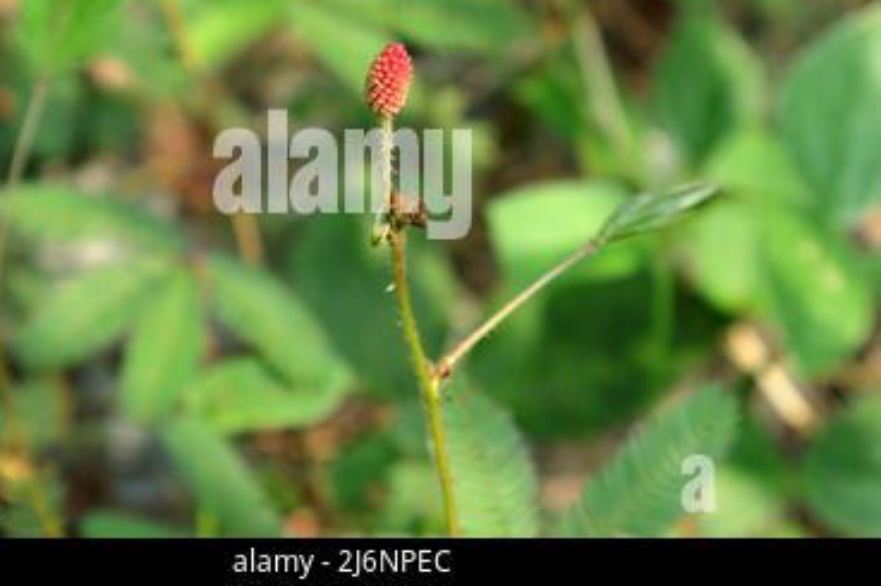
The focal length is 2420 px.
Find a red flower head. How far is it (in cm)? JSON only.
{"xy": [389, 80], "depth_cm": 29.0}
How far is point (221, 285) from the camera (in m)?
0.410
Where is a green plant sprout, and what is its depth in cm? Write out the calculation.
Pixel: (396, 235)
Edges: (405, 53), (448, 532)
Apparent size = √((448 - 405)² + (532 - 53)²) = 481 px
Real size ≈ 6.1 cm
Depth = focal length × real size / apparent size = 2420 × 6.1 / 481 = 30.7 cm
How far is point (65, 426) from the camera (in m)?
0.531
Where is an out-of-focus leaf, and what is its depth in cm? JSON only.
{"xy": [82, 216], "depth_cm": 41.2}
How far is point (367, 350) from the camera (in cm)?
44.1
